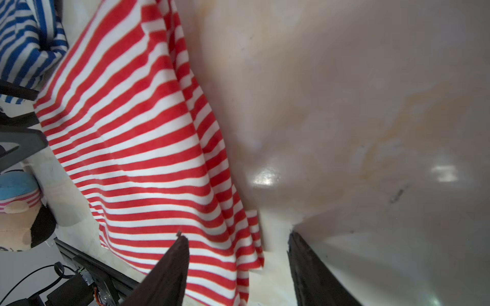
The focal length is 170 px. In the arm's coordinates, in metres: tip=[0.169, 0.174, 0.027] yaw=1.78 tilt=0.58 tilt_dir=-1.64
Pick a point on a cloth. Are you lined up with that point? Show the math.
Cloth: at (123, 110)
Where the gripper would land: (242, 237)
Offset right in the picture ≈ -0.075 m
Offset up in the picture ≈ 0.065 m
Picture right, in the arm's axes = (cos(yaw), sin(yaw)) = (cos(1.78), sin(1.78)) = (-0.208, 0.978)
Picture up, in the arm's axes = (-sin(yaw), cos(yaw)) = (-0.978, -0.208)
Move = offset right × picture right + offset up × picture up = -0.075 × (-0.208, 0.978) + 0.065 × (-0.978, -0.208) = (-0.048, -0.087) m
Goal = tip + move = (0.169, 0.174) + (-0.048, -0.087) = (0.121, 0.087) m
Distance to move = √((-0.048)² + (-0.087)²) = 0.099 m
Lined up (within 0.02 m)? 0.099 ≥ 0.02, so no
